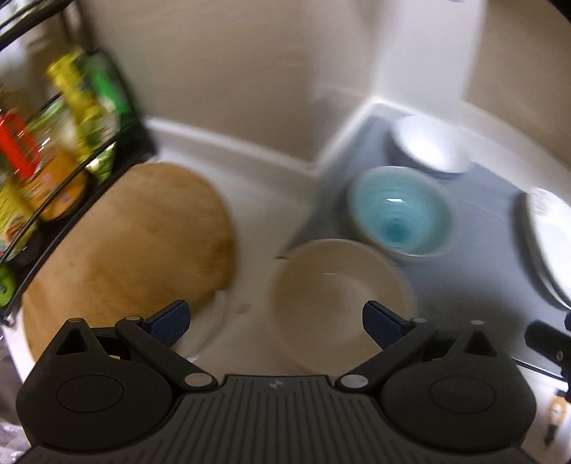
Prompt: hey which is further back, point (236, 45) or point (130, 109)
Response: point (130, 109)

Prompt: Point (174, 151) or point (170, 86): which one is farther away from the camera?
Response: point (174, 151)

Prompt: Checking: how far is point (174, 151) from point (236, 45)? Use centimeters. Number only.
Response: 25.2

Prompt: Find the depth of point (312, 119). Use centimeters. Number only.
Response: 24.1

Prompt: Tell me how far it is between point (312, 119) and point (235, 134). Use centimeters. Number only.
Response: 11.9

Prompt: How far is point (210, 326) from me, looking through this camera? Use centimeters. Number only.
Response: 24.5

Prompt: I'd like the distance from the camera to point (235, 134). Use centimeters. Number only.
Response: 31.9

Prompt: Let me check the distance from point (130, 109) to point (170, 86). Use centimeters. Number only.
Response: 9.2

